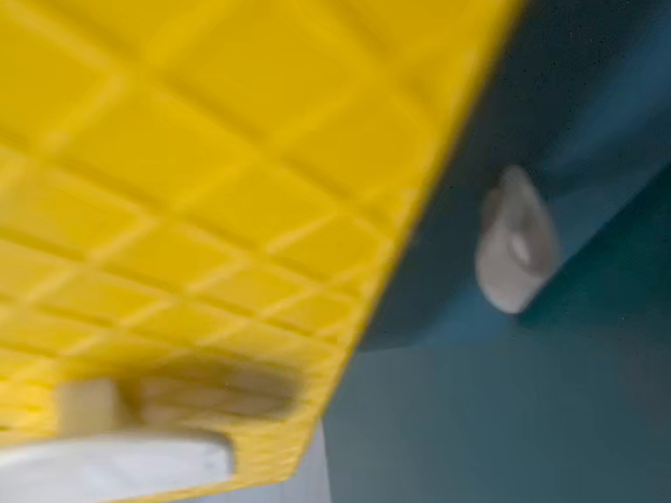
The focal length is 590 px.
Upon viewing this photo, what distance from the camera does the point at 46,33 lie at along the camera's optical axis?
5.0 centimetres

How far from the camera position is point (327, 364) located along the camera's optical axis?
0.134 m

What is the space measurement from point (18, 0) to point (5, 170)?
0.018 metres

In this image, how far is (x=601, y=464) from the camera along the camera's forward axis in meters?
0.152

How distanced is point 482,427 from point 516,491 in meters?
0.029

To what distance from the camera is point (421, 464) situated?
0.932ft

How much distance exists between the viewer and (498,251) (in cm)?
10.7

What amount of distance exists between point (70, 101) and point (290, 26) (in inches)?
0.83

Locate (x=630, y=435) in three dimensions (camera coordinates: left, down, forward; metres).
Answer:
(-0.072, 0.042, 0.140)

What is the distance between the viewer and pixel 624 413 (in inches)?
5.58

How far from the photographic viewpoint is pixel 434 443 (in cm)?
26.7

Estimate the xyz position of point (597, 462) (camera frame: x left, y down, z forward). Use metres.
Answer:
(-0.070, 0.052, 0.153)

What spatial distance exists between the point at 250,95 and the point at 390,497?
0.315 m

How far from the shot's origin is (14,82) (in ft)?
0.173

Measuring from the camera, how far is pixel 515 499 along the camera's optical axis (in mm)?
196

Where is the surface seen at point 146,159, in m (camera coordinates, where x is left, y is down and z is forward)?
(0.019, -0.009, 0.061)
